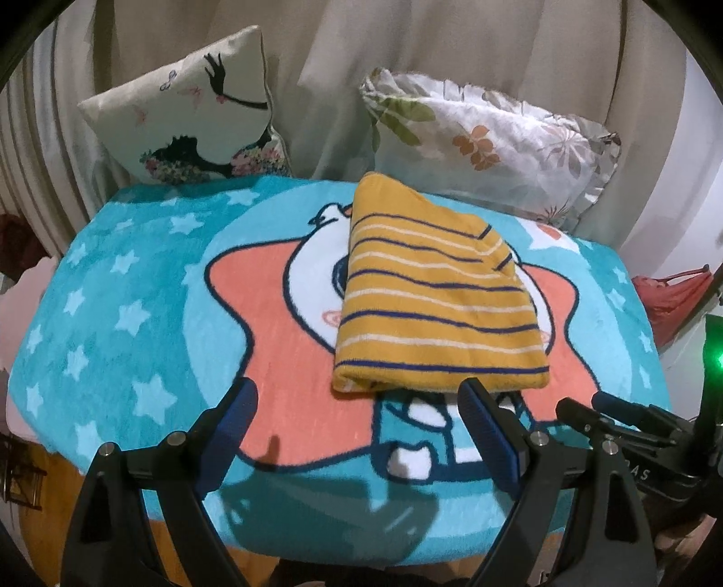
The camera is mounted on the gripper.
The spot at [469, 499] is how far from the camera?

18.1 cm

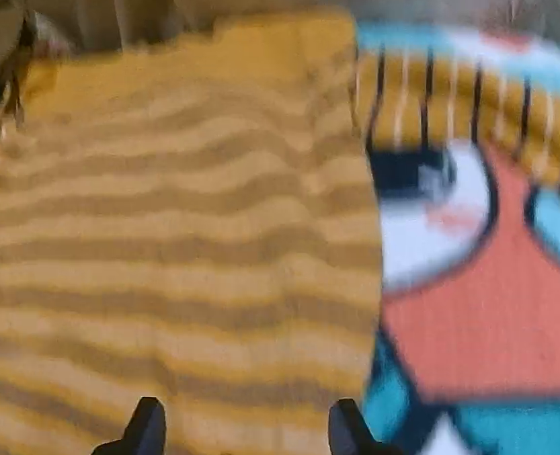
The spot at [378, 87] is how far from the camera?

31.7 cm

